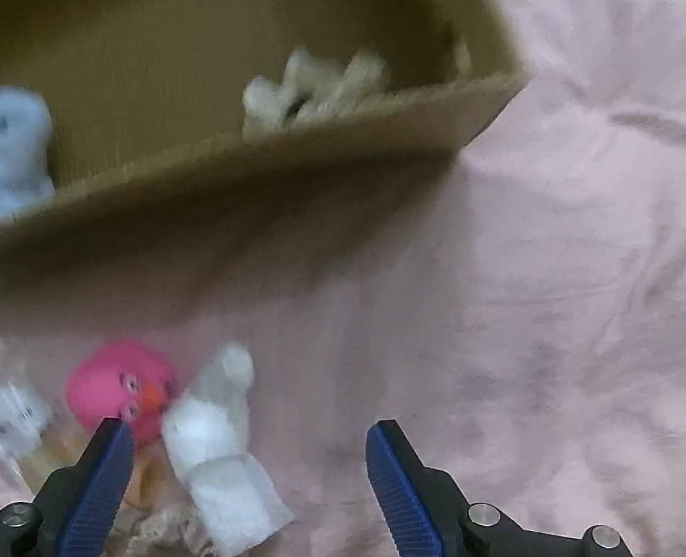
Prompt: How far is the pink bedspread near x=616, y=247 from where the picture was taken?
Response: approx. 14.1 centimeters

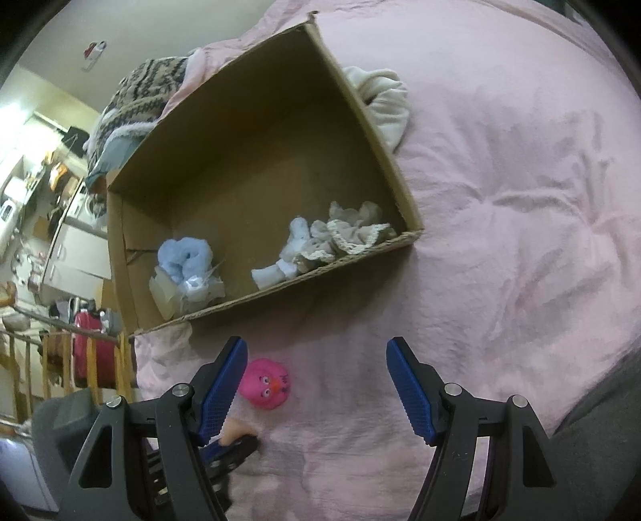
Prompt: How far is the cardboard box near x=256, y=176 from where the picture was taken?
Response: approx. 24.3 centimeters

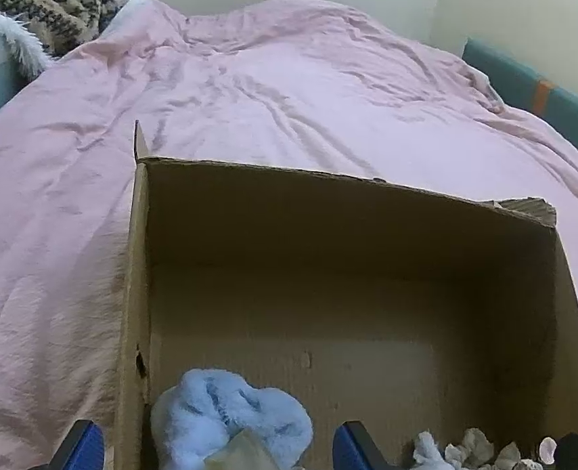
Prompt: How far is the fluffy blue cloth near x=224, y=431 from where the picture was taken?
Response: approx. 18.4 centimeters

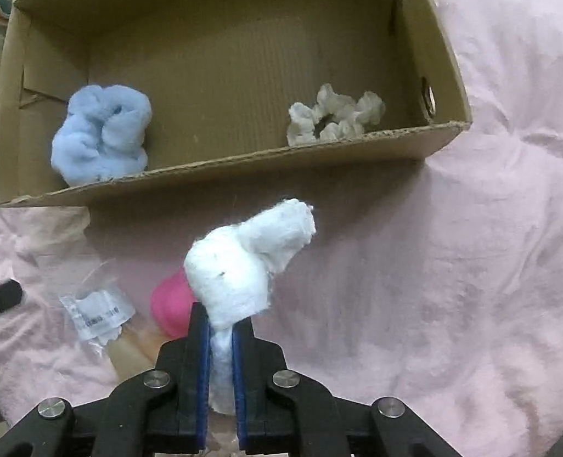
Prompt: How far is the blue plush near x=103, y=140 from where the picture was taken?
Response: approx. 21.9 centimeters

